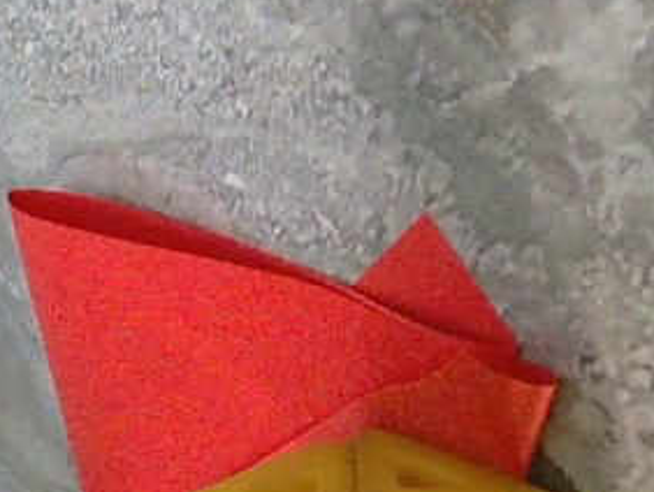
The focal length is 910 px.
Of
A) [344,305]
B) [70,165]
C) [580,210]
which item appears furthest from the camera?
[70,165]

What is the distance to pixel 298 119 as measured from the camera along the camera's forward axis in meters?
0.090

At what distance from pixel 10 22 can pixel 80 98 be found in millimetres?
21

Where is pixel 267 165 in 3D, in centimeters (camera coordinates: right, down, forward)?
(-0.6, -0.9, 9.6)

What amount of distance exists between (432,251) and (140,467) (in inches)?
2.83

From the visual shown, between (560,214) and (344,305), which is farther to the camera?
(344,305)

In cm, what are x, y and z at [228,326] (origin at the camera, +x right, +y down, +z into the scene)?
(-1.2, 0.9, 10.9)

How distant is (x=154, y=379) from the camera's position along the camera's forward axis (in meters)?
0.124

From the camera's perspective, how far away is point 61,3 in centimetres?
11.9

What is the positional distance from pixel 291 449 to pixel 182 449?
1.00 inches

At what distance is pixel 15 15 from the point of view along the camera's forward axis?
0.131 m

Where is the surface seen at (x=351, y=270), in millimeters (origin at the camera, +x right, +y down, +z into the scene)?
(2, 2, 91)

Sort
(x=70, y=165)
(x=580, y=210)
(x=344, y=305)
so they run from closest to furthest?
1. (x=580, y=210)
2. (x=344, y=305)
3. (x=70, y=165)

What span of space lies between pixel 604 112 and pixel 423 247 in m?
0.024

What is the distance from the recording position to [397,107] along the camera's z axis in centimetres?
7.9

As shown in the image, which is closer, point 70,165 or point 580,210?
point 580,210

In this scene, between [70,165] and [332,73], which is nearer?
[332,73]

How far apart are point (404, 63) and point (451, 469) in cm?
3.7

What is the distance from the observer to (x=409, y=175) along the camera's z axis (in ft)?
0.264

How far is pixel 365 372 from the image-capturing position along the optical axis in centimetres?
9.4

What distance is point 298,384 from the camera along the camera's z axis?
0.103m

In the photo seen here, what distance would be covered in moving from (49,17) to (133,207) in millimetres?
29

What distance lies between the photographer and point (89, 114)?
0.402 ft
